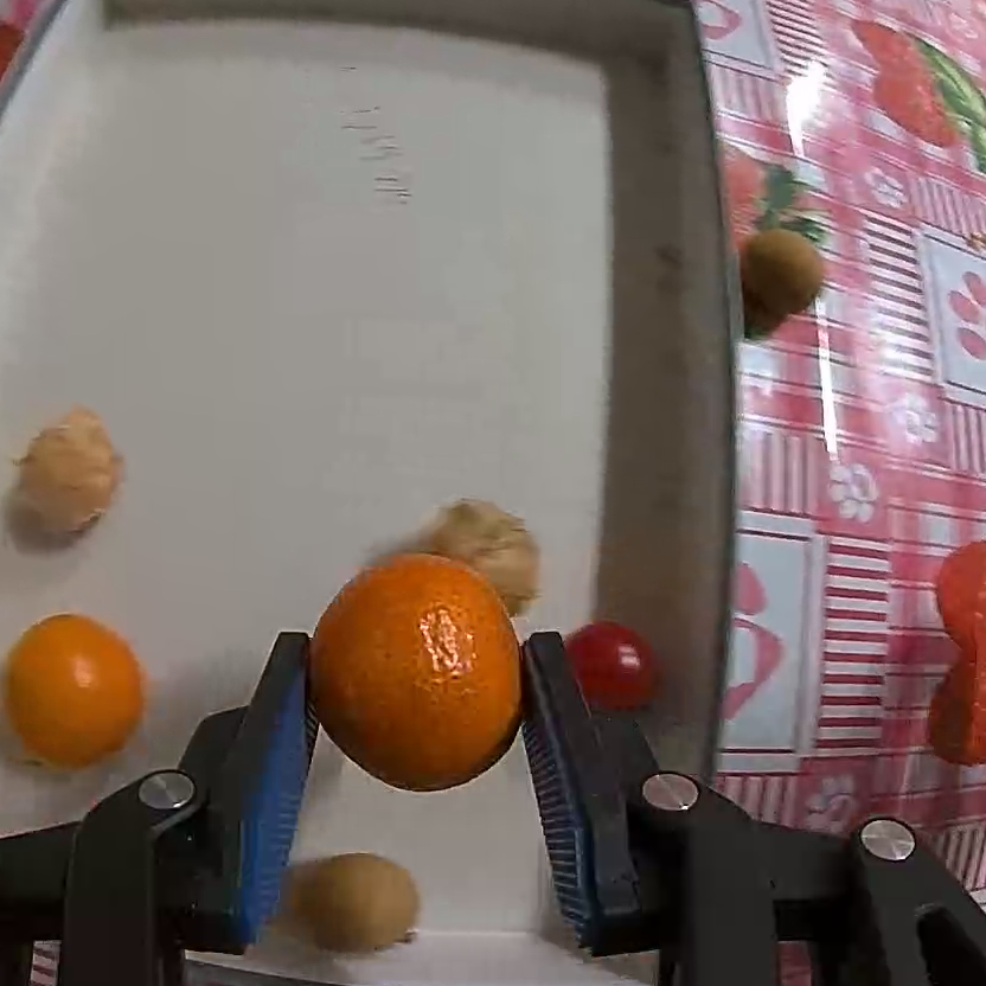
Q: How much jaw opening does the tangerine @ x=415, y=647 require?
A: Around 3.2 cm across.
